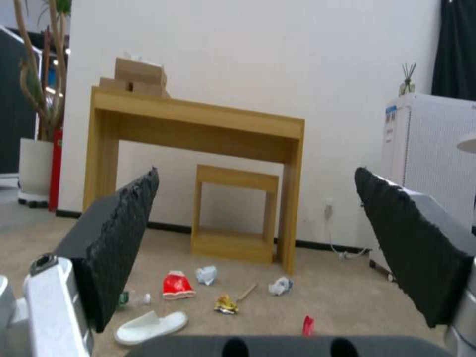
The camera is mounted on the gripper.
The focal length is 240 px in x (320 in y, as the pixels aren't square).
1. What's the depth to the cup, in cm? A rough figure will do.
112
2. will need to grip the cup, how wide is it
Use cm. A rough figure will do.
13
